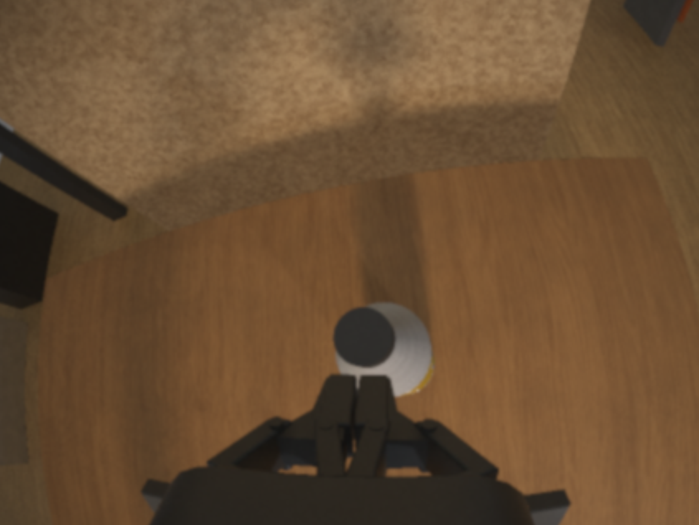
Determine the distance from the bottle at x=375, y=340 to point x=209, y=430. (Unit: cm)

32.8 centimeters

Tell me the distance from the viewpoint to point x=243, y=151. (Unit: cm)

77.7 centimeters

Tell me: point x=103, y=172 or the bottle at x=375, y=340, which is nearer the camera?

the bottle at x=375, y=340

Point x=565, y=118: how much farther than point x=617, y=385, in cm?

89.4 centimeters

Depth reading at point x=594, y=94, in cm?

119.6 centimeters

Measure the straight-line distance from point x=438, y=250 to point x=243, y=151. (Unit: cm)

56.8 centimeters

